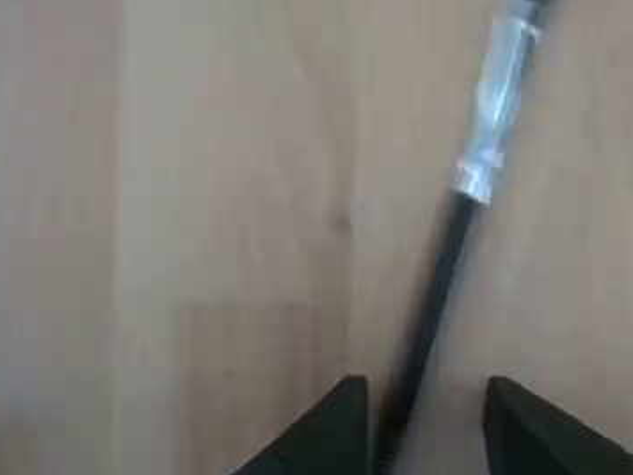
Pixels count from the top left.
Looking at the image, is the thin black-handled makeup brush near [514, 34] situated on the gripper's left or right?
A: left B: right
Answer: B: right
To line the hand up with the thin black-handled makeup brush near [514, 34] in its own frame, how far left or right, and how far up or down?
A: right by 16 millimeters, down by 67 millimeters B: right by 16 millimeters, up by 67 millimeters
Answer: B: right by 16 millimeters, up by 67 millimeters
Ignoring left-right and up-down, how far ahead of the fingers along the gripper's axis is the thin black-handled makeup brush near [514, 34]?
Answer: 25 millimeters.
